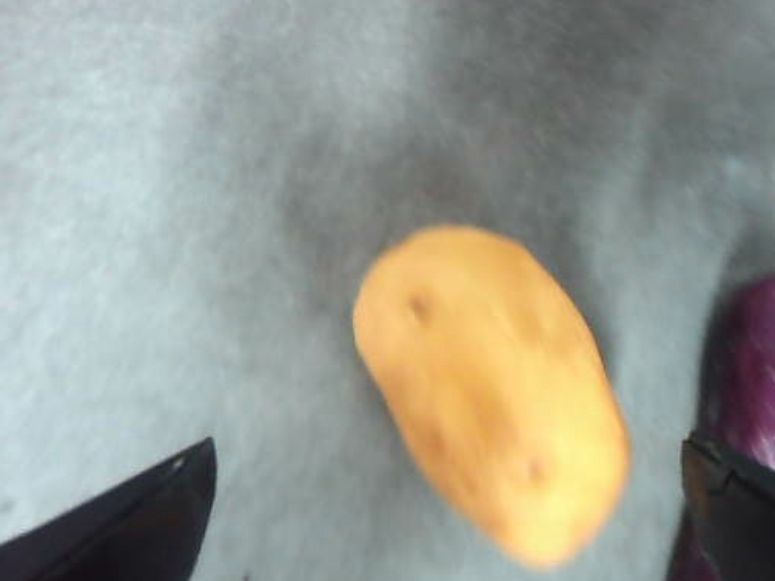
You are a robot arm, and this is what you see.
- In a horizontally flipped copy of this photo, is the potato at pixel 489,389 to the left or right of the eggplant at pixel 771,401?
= right
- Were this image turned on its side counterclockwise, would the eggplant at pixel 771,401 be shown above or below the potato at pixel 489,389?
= above
